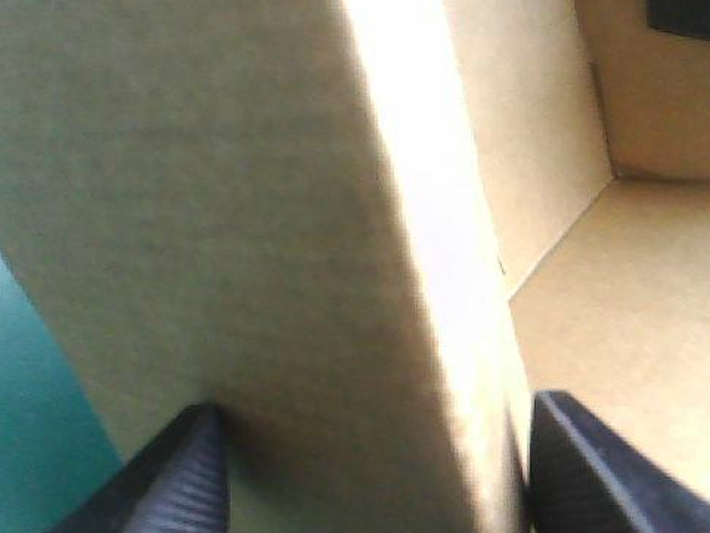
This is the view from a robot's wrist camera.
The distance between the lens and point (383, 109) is 7.4 centimeters.
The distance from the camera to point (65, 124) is 10.4 centimeters.
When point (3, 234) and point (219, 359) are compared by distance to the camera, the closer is point (219, 359).
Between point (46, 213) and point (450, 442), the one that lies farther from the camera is point (46, 213).
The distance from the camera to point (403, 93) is 7.9 centimeters.
